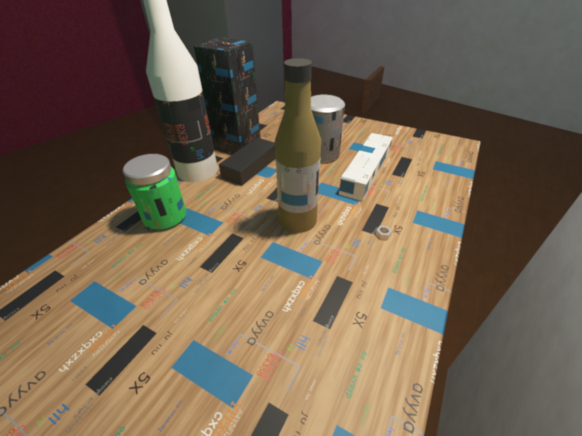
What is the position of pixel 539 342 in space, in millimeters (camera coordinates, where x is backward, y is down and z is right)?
(-606, 243, 484)

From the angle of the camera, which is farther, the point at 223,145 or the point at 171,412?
the point at 223,145

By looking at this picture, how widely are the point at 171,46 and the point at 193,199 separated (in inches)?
9.14

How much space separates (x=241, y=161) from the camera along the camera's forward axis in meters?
0.565

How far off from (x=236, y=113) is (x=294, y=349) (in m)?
0.426

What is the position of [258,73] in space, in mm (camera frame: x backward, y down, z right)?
(-1904, -889, -198)

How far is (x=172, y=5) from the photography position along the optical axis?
1.635 metres

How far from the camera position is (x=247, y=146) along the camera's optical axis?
1.990 ft

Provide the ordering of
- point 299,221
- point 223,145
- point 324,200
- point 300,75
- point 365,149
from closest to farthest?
1. point 300,75
2. point 299,221
3. point 324,200
4. point 365,149
5. point 223,145

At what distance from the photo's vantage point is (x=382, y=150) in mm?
580

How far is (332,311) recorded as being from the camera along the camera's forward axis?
14.54 inches

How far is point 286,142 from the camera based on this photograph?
378 millimetres

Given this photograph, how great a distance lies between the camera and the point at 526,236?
1767mm

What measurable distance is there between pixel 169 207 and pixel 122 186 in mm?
2020

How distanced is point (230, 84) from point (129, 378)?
1.504 ft

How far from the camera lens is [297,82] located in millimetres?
338

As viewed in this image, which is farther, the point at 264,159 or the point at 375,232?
the point at 264,159
